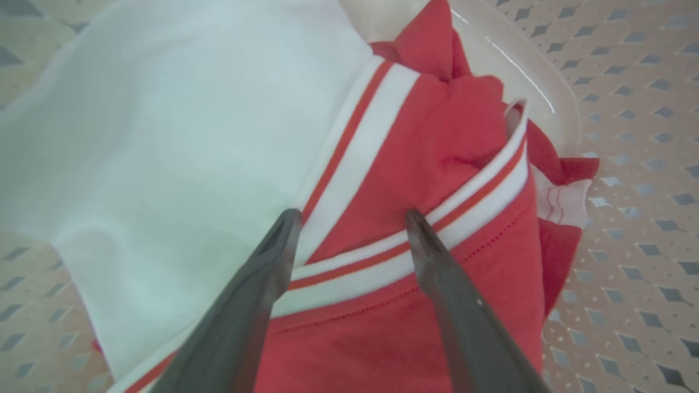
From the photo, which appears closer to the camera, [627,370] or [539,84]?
[627,370]

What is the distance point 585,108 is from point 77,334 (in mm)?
269

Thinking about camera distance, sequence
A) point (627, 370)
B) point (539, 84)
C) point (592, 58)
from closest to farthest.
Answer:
point (627, 370), point (592, 58), point (539, 84)

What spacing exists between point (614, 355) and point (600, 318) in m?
0.01

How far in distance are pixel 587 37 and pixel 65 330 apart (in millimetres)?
265

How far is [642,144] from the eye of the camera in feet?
0.36

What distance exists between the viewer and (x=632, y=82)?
0.10 m

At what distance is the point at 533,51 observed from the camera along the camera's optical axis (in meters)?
0.13

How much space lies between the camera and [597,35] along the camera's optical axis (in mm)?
104

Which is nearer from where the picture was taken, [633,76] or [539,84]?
[633,76]

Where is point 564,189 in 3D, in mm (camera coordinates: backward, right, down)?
(-139, 116, -10)

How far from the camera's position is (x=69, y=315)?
0.11 m

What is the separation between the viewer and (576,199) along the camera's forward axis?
0.13m

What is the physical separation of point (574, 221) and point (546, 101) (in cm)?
6.9

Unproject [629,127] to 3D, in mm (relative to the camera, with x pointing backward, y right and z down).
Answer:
(-112, 126, -37)

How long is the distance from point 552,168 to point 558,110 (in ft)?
0.11

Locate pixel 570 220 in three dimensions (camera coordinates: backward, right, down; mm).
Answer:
(-131, 113, 6)

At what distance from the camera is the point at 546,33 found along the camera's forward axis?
0.12 m

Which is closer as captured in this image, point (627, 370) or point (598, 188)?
point (627, 370)

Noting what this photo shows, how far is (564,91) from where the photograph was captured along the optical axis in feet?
0.44

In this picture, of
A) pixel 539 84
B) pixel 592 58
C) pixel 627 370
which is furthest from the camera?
pixel 539 84

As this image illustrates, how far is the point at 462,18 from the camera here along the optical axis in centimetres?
13.9

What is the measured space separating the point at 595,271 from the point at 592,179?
0.05 m
